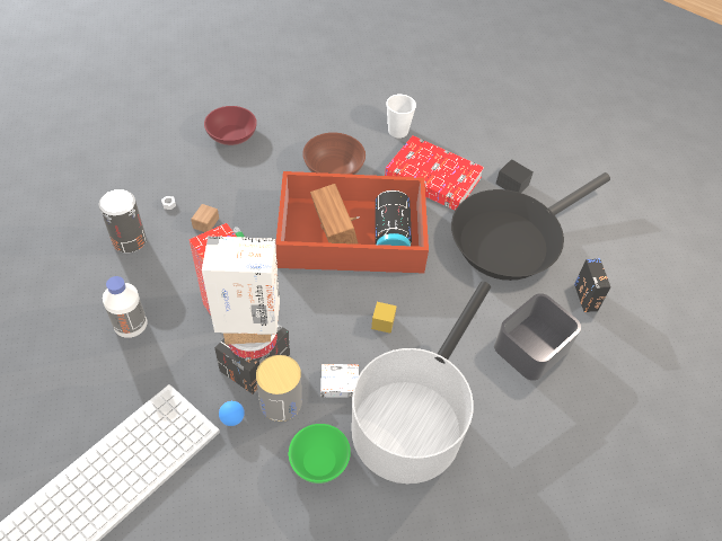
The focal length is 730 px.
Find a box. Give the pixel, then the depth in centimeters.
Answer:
(241, 284), 111.1 centimeters

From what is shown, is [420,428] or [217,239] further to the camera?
[420,428]

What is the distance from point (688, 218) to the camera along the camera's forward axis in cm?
163.5

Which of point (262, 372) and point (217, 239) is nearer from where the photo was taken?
point (217, 239)

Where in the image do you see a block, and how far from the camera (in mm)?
(204, 218), 1525 mm

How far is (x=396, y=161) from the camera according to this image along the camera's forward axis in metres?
1.652

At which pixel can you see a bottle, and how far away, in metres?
(124, 308), 1.313 metres

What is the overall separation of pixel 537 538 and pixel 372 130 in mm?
998

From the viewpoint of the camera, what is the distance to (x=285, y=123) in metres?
1.757

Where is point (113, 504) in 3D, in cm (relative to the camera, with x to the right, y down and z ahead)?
(-38.9, 36.8, 117.9)

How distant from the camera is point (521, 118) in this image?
5.944ft

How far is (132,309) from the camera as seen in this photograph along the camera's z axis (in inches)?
52.25

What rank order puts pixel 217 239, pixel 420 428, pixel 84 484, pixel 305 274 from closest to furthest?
pixel 217 239, pixel 84 484, pixel 420 428, pixel 305 274

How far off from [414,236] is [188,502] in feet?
2.278

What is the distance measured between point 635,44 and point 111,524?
70.13 inches

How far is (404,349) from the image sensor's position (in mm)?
1258

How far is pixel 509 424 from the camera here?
4.287ft

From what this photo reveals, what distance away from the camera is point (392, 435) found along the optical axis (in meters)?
1.281

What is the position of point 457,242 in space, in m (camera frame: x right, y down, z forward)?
(0.200, -0.057, 1.508)

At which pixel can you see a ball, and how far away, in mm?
[231,413], 1255 mm

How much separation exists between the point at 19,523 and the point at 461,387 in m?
0.726
